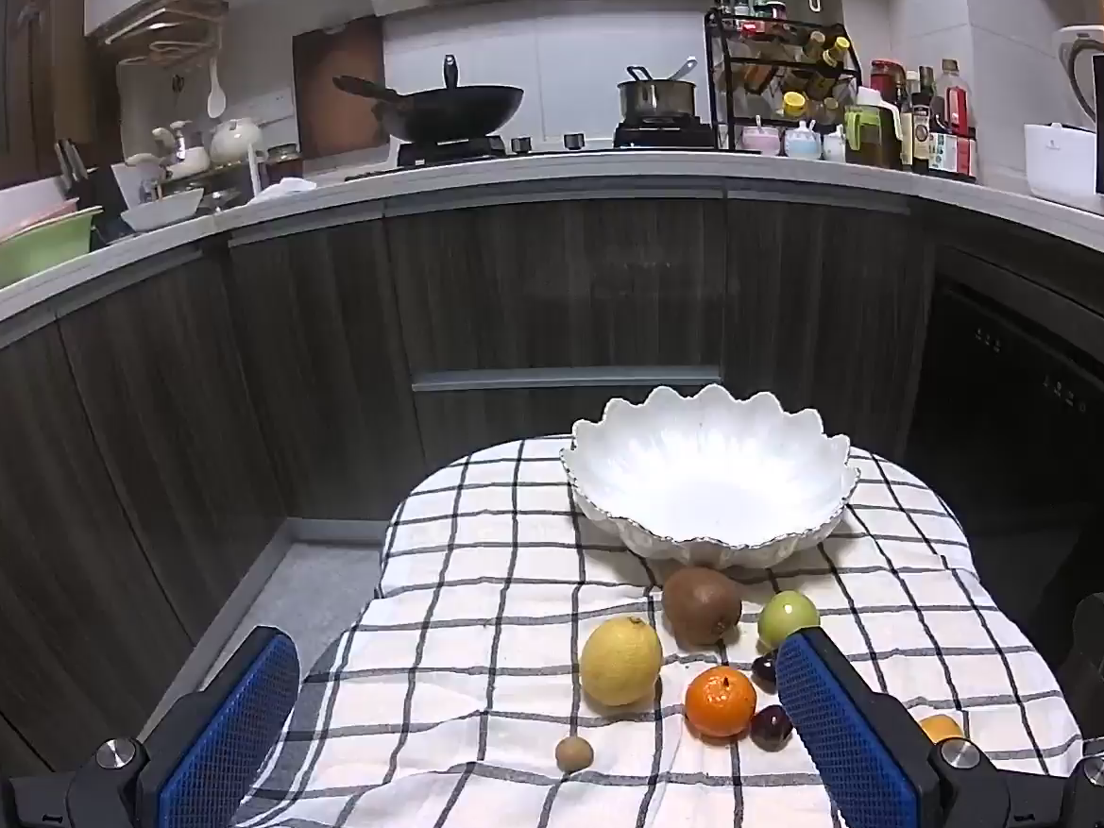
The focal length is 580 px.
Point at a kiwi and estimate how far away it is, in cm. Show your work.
Location: (704, 601)
Opposite edges: (702, 567), (702, 645)
Size in pixels = 645 - 567 = 78 px
True size ≈ 5.8 cm
Distance = focal length · true size / size in pixels = 580 · 5.8 / 78 = 43.1 cm
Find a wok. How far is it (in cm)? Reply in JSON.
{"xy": [457, 111], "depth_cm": 100.0}
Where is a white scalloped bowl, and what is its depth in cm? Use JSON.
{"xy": [709, 478], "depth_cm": 60.8}
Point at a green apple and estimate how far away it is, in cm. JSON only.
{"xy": [788, 610], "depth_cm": 38.1}
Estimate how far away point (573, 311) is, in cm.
100.2
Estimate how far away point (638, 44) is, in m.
1.175
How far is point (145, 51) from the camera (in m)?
0.971
